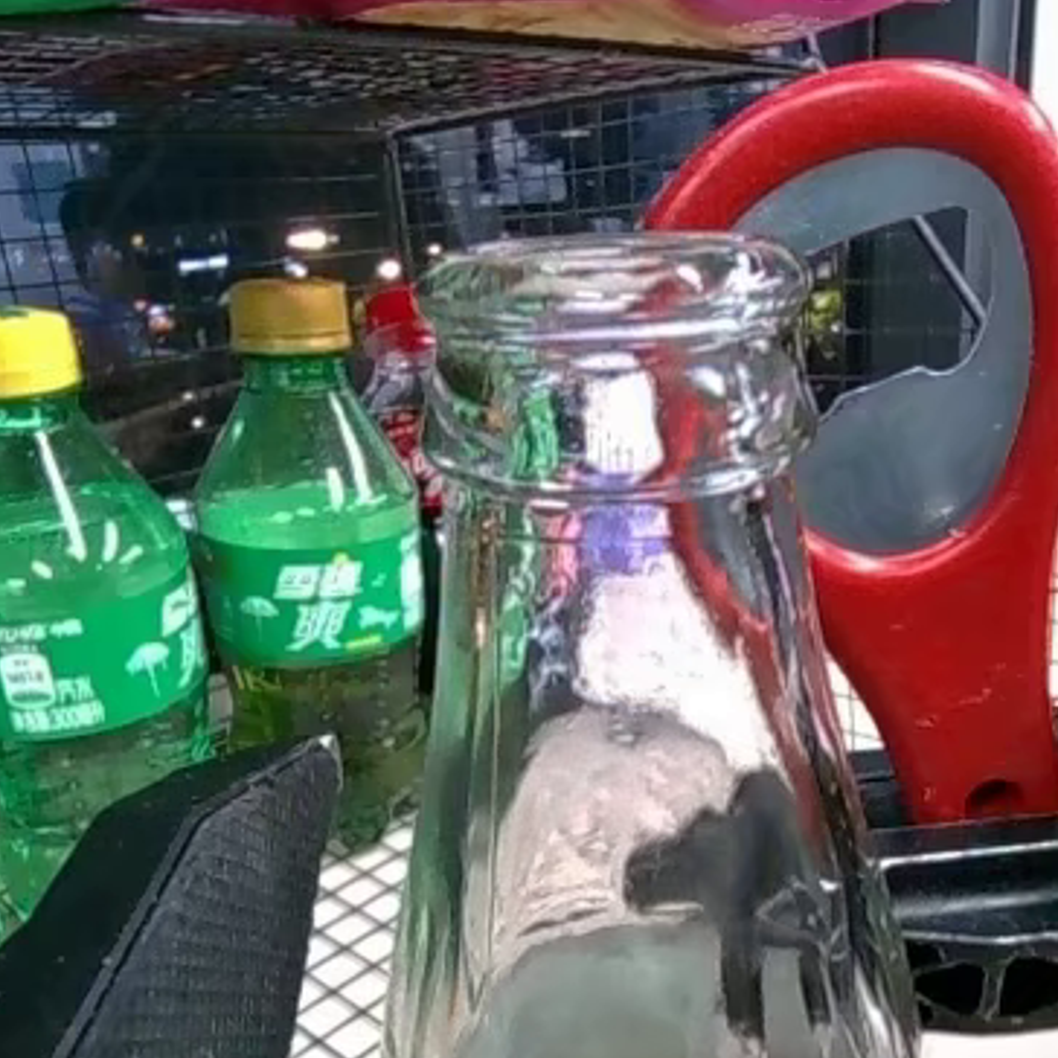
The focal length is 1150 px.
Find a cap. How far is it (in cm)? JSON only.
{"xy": [10, 353], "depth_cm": 25.0}
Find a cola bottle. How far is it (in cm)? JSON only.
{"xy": [629, 449], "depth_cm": 8.8}
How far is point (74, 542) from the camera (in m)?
0.27
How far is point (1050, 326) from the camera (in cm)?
10.8
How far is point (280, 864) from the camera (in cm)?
9.0
